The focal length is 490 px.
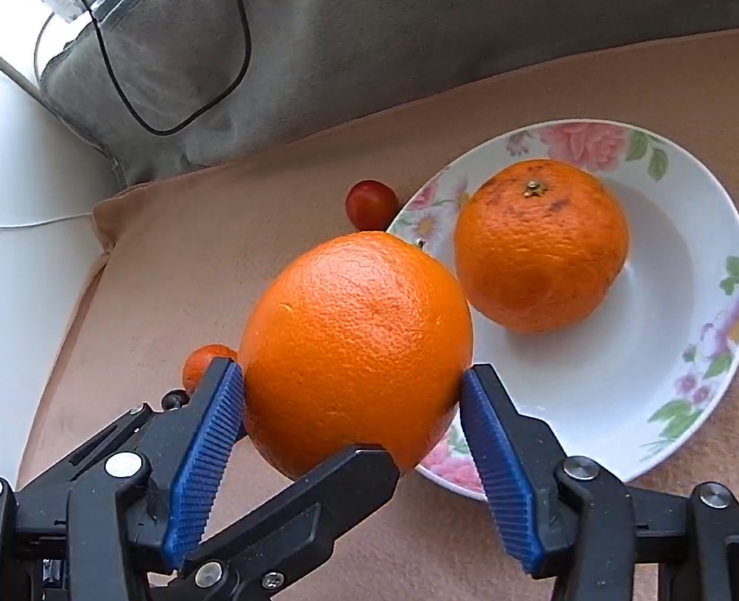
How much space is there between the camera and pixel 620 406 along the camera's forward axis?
0.167 m

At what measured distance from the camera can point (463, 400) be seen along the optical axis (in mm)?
117

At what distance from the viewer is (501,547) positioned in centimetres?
17.3

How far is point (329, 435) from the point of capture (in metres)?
0.110

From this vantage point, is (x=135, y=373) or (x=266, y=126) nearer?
(x=266, y=126)

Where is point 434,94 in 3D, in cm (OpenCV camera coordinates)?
(4.4, -13.4, 29.6)

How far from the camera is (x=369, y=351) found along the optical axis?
0.110 meters

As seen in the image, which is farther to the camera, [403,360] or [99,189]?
[99,189]

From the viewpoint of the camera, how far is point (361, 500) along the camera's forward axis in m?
0.105

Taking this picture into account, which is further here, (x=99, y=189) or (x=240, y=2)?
(x=99, y=189)

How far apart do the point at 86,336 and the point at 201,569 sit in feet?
1.529

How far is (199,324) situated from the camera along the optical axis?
0.358 metres

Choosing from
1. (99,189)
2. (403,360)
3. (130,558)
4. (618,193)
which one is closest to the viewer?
(130,558)

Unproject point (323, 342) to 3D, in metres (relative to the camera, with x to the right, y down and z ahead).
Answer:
(-0.010, 0.010, 0.111)

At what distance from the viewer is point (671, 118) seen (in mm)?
204

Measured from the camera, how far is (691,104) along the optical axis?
0.199 metres

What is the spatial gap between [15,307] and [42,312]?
0.113 feet

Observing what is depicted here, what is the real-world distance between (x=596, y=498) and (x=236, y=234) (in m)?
0.359

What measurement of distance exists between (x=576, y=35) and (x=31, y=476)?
0.619m

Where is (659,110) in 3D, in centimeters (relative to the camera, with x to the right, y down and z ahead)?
(15.6, -9.5, 21.0)

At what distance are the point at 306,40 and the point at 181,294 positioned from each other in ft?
0.770

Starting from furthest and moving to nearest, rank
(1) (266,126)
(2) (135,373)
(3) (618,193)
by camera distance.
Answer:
1. (2) (135,373)
2. (1) (266,126)
3. (3) (618,193)

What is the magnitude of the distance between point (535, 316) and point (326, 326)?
10.2 cm
